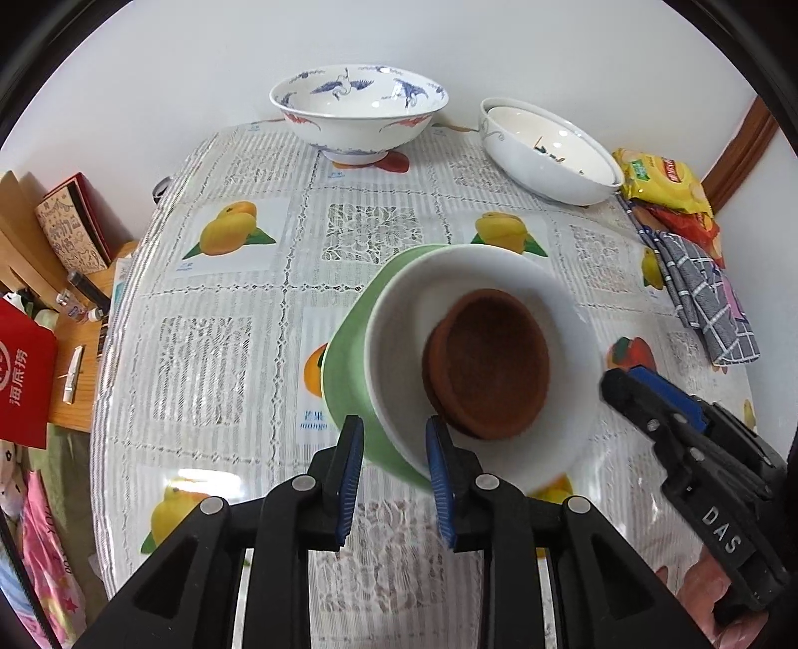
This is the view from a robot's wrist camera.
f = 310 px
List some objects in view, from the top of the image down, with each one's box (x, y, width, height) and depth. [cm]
- white bowl: [270, 64, 178, 101]; 29.3 cm
- white bowl: [480, 98, 143, 108]; 33.0 cm
- white bowl: [364, 244, 237, 250]; 13.6 cm
- green plate: [321, 244, 123, 246]; 15.2 cm
- brown clay bowl: [422, 289, 127, 151]; 14.3 cm

